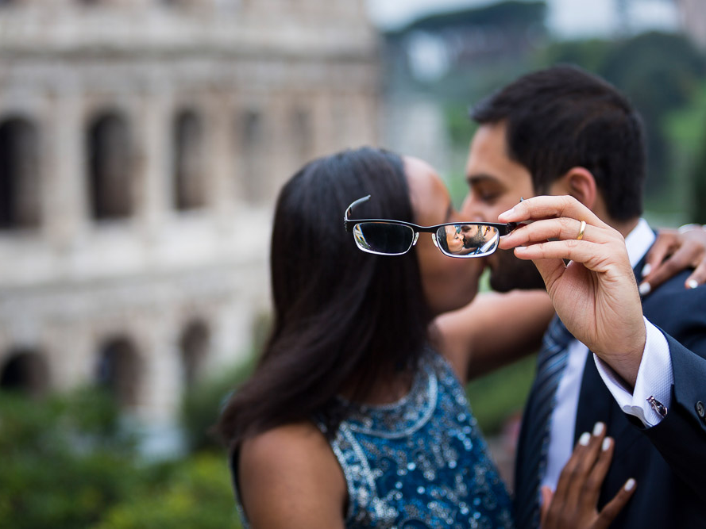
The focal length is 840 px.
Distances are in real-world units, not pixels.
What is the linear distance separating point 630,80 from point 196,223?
10787 mm

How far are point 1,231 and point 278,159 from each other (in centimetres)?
697

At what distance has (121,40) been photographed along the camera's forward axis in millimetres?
17705

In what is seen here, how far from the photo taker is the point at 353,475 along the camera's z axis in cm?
232

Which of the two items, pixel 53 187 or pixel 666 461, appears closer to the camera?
pixel 666 461

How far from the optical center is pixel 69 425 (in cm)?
834

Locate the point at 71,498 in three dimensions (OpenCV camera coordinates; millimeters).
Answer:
(-2212, 1844, 6636)

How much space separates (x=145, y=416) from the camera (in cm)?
1852

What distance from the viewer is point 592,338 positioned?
170cm

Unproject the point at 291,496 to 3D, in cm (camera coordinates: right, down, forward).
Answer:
(-16, 60, 218)

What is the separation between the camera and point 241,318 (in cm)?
2037

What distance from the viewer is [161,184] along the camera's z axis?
18.8 metres

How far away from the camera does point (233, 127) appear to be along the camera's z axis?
2012cm

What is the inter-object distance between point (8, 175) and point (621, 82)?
47.1 ft

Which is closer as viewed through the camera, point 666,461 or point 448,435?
point 666,461

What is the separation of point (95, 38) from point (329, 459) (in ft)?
54.7

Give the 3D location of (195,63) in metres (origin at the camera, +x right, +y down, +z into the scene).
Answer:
(-3.57, -4.57, 19.13)

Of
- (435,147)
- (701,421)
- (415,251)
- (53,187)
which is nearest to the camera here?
(701,421)

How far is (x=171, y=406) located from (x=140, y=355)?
132cm

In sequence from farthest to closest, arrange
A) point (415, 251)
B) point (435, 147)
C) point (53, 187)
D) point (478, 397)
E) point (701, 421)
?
point (435, 147)
point (53, 187)
point (478, 397)
point (415, 251)
point (701, 421)

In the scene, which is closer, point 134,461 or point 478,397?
point 134,461

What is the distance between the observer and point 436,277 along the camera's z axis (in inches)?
100

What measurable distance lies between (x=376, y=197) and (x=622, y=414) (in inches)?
35.3
